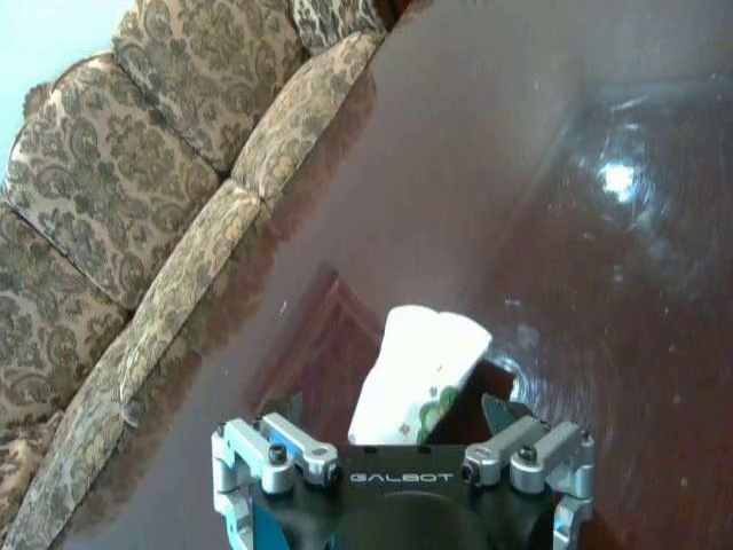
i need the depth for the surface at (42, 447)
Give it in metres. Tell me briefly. About 1.2 m.
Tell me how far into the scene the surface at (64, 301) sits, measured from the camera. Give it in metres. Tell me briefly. About 1.3 m.
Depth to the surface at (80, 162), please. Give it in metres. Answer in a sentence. Its depth is about 1.3 m.
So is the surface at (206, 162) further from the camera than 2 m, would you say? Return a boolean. False
